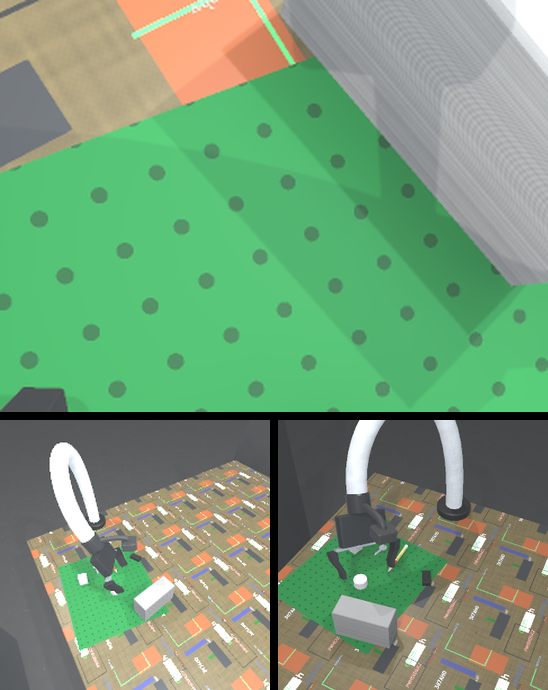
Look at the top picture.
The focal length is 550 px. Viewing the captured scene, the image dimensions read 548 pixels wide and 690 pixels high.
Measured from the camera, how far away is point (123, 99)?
174 mm

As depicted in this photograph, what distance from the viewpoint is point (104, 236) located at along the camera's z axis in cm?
16.4

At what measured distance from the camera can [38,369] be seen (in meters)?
0.154

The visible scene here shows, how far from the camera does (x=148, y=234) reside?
0.546 ft

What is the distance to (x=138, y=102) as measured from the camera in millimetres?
174

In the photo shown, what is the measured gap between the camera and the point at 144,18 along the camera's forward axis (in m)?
0.180

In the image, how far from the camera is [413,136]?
0.548 ft

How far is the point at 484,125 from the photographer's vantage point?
13.7 cm
